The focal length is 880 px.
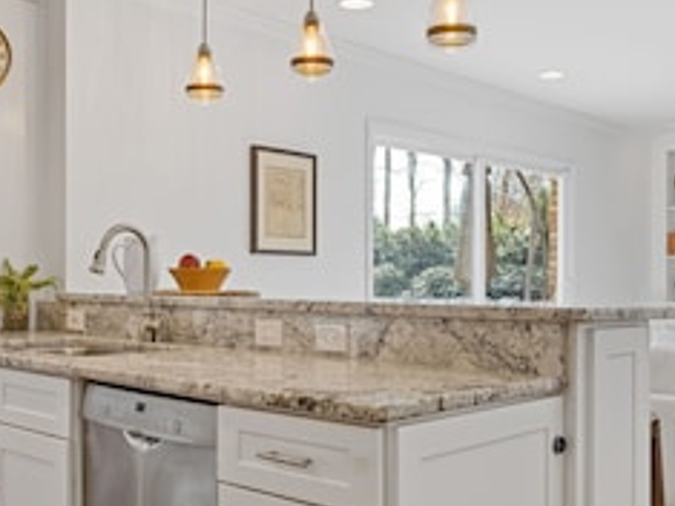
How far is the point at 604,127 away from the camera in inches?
303

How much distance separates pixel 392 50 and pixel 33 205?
94.7 inches

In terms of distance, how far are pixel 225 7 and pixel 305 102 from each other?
759 millimetres

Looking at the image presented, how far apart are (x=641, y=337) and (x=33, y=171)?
2781mm

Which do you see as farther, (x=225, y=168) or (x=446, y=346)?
(x=225, y=168)

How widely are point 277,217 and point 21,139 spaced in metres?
1.43

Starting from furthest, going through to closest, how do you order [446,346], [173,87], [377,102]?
1. [377,102]
2. [173,87]
3. [446,346]

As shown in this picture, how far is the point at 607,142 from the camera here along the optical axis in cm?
778

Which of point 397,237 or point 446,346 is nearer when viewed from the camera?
point 446,346

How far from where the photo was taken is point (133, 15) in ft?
13.5

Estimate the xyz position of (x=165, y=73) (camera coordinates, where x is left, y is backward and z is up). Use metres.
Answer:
(0.82, -4.27, 0.86)

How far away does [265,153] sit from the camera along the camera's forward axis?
15.6 ft

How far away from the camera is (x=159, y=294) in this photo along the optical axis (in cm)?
325

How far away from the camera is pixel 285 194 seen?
16.0 ft

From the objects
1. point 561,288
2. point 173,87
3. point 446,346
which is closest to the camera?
point 446,346

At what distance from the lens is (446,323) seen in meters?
2.24

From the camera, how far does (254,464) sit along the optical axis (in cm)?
186

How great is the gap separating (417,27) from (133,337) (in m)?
2.46

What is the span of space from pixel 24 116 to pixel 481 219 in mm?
3477

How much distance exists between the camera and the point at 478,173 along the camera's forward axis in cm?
635

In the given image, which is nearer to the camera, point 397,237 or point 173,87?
point 173,87

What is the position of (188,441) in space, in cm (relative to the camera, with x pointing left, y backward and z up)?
(34, -203, -43)

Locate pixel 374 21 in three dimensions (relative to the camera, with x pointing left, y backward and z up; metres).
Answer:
(-0.20, -4.73, 1.23)
